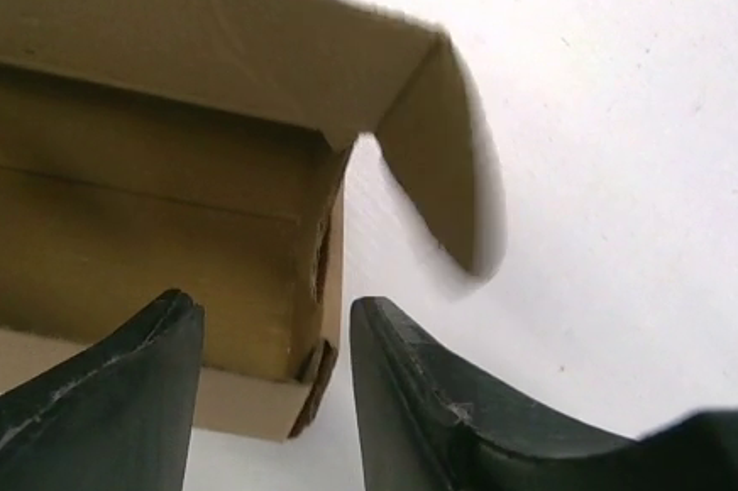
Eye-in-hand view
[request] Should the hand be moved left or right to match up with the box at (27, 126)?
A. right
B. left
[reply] B
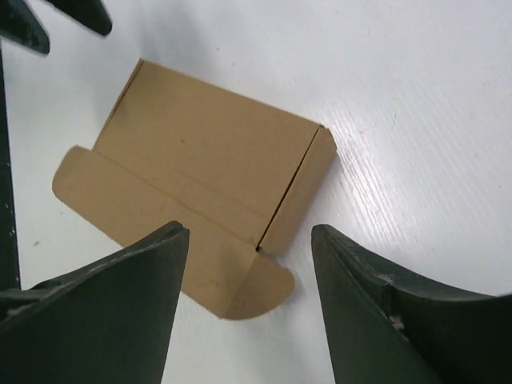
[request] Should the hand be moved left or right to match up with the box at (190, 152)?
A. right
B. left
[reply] B
